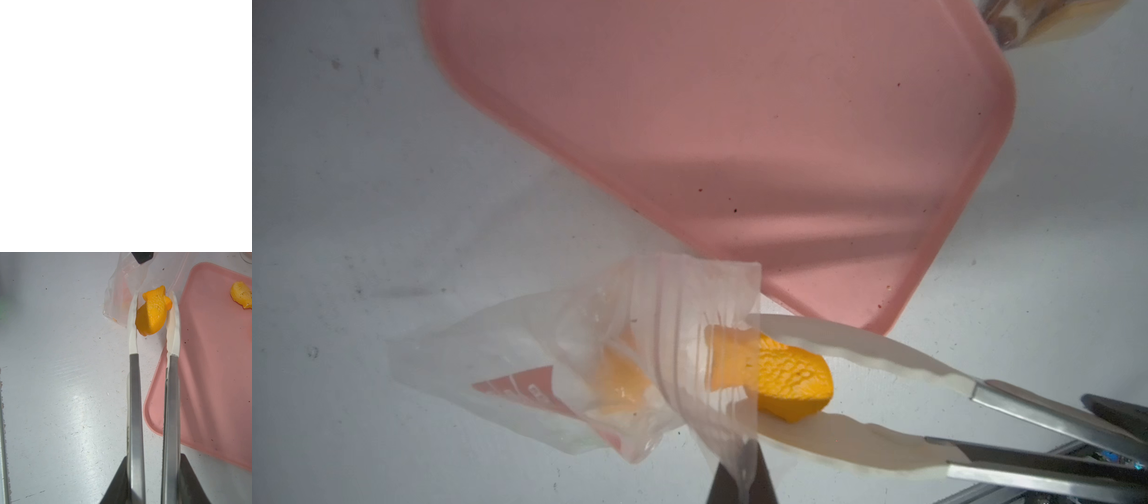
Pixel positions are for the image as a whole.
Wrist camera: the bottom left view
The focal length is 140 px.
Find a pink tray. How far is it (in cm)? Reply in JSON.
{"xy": [228, 404], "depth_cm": 22.6}
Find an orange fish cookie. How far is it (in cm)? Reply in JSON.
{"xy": [152, 312], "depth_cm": 14.9}
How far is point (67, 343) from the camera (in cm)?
24.3
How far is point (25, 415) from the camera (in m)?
0.215
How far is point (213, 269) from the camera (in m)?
0.285
